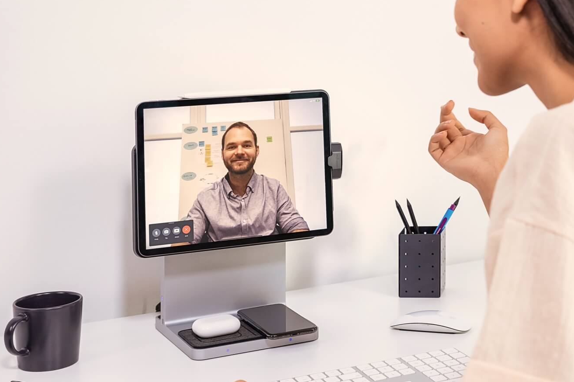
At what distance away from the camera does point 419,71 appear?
63.5 inches

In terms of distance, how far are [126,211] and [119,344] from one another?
0.84 ft

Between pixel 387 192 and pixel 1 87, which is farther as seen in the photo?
pixel 387 192

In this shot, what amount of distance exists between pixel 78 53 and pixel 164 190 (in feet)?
0.96

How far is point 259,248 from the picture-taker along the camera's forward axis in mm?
1343

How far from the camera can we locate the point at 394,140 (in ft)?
5.26

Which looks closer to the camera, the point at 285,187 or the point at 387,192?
the point at 285,187

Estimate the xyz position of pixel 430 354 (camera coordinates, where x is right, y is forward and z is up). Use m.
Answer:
(0.21, 1.13, -0.24)

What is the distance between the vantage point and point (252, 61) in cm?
146

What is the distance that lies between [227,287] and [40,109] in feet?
1.39

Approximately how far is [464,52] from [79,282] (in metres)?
0.90

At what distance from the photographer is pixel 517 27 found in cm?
73

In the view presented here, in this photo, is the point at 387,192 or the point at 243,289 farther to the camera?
the point at 387,192

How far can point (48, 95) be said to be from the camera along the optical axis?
131cm

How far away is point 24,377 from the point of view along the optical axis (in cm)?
111

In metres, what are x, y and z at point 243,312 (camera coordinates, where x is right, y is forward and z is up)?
(-0.07, 1.30, -0.20)

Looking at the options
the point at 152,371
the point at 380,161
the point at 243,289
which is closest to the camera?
the point at 152,371

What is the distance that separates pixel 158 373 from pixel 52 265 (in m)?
0.34

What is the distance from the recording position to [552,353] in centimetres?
55

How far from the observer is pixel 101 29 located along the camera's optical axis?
134cm

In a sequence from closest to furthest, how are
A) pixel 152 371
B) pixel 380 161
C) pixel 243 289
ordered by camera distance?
1. pixel 152 371
2. pixel 243 289
3. pixel 380 161

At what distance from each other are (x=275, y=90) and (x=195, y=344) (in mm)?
425

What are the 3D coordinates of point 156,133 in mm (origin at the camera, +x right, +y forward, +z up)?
(-199, 1216, 89)
